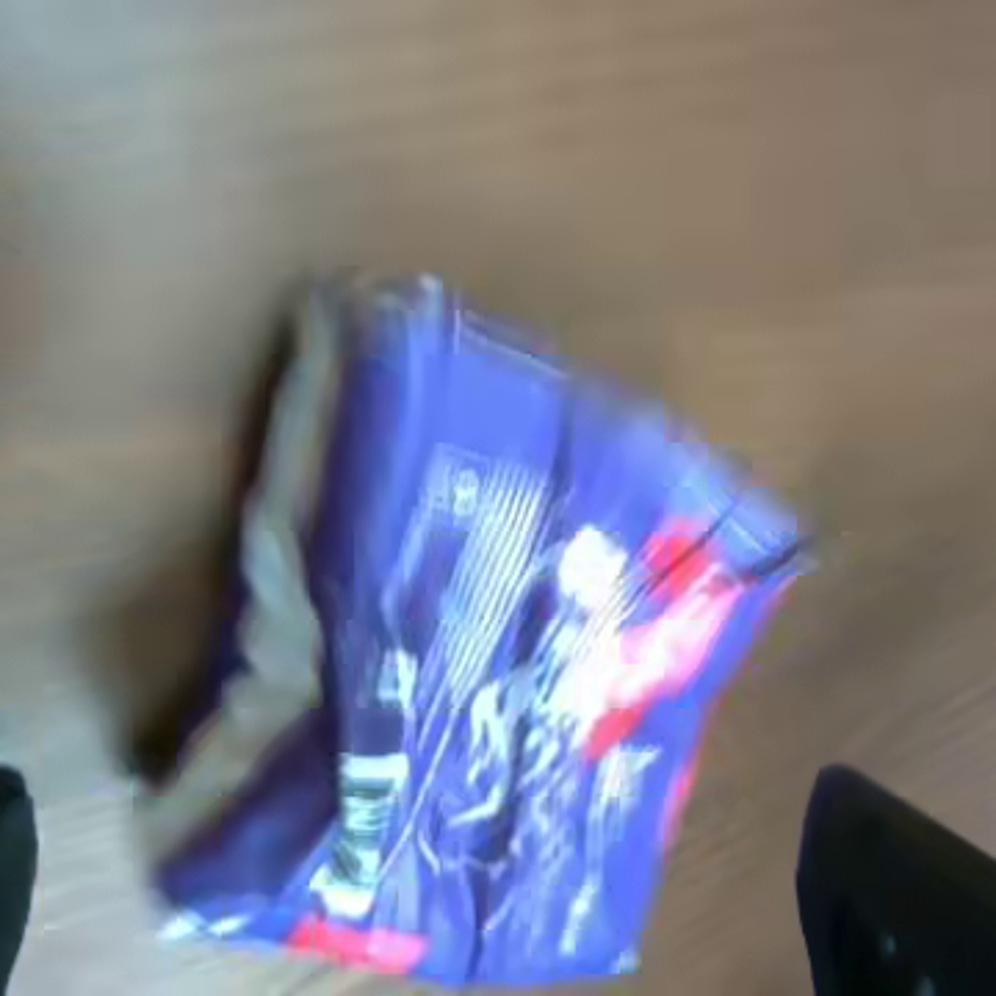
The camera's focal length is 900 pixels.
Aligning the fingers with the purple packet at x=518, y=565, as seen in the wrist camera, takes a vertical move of 0.4 centimetres up.
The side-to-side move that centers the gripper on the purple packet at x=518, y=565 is 1.8 centimetres to the right.
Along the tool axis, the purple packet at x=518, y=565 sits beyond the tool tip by 4.6 centimetres.
